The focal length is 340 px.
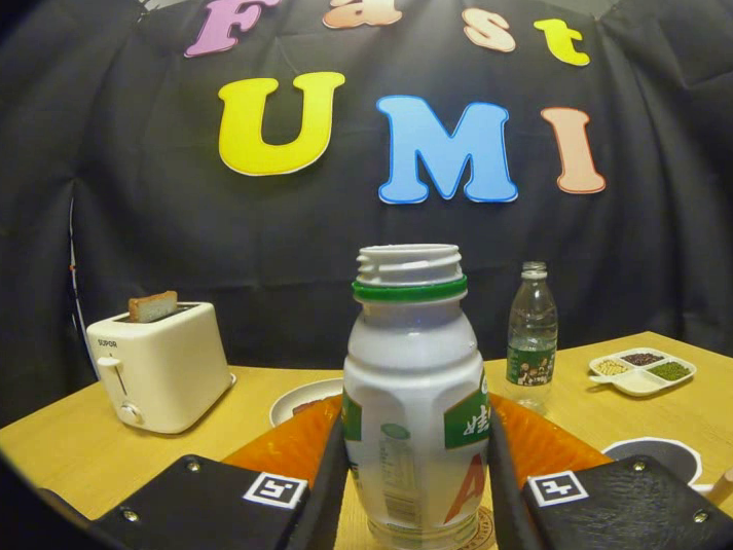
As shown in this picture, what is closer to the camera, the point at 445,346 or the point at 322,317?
the point at 445,346

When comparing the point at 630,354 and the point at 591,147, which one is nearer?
the point at 630,354

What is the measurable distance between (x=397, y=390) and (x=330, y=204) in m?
0.620

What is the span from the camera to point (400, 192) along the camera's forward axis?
0.681 metres

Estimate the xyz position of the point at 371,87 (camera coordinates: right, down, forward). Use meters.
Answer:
(-0.006, -0.492, 0.669)

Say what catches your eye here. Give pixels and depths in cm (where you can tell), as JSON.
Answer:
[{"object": "dark cup", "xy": [660, 456]}, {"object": "bottle", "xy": [413, 414], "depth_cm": 9.4}, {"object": "coaster", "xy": [475, 539]}, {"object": "toaster", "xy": [158, 366], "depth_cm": 31.1}]

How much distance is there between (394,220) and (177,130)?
58.5 cm

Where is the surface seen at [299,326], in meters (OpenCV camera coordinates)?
(-0.140, 0.121, 0.683)

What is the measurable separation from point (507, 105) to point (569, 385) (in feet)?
2.401

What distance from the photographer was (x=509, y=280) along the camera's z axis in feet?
2.301

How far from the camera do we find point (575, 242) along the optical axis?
0.705 metres

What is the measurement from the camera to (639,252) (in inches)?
27.21

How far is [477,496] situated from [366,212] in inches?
24.75

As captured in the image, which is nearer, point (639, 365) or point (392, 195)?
point (639, 365)

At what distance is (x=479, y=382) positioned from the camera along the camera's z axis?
4.04 inches

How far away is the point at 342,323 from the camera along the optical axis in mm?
687

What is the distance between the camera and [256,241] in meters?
0.670

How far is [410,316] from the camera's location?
0.099 metres
